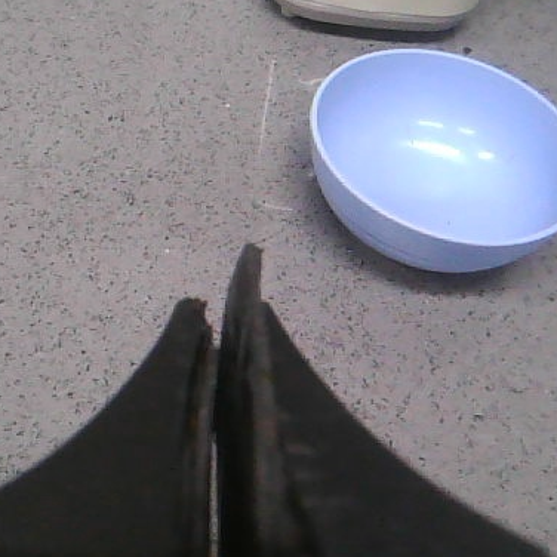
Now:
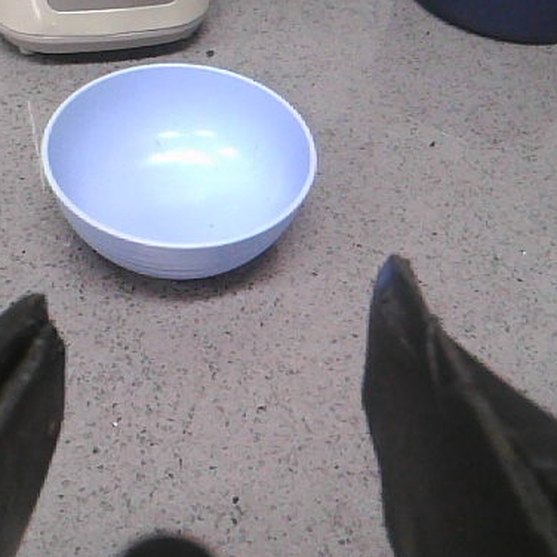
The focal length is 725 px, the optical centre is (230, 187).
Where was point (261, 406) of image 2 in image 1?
[478, 415]
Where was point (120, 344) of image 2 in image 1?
[344, 313]
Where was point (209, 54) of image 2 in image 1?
[466, 50]
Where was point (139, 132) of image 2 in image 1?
[395, 114]
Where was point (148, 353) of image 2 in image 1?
[370, 330]
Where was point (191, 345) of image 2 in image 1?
[414, 335]
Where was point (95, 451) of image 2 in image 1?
hidden
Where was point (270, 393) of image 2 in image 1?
[489, 405]
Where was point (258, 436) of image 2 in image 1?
[472, 443]
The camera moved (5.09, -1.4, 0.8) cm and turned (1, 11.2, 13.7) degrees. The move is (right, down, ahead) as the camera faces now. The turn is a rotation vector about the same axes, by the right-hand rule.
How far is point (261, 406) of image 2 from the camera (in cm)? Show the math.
Match in image 1: (478, 415)
Lens distortion: small
With the camera's turn undone = (478, 415) rotated by (-1, -11.2, -13.7) degrees = (375, 371)
Shift in x = 375 - 261 = 114 px
Pixels from centre = 375 - 230 = 145 px
Depth = (focal length * move right - pixels from centre * move ahead) / shift = (725 * 5.09 - 145 * 0.8) / 114 = (3690.25 - 116) / 114 = 3574.25 / 114 = 31.4 cm
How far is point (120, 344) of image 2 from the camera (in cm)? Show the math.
Match in image 1: (344, 313)
Lens distortion: small
With the camera's turn undone = (344, 313) rotated by (-1, -11.2, -13.7) degrees = (230, 310)
Shift in x = 230 - 120 = 110 px
Pixels from centre = 230 - 230 = 0 px
Depth = (focal length * move right - pixels from centre * move ahead) / shift = (725 * 5.09 - 0 * 0.8) / 110 = (3690.25 - 0) / 110 = 3690.25 / 110 = 33.5 cm
